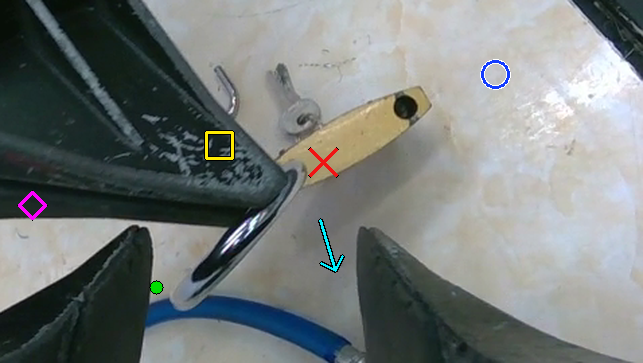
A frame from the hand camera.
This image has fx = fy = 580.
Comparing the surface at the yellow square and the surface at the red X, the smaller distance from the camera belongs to the surface at the yellow square.
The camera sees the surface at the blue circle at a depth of 0.24 m.
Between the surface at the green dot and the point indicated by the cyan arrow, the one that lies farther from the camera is the surface at the green dot.
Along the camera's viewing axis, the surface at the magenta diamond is 0.13 m out.
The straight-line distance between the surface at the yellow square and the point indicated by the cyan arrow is 0.13 m.
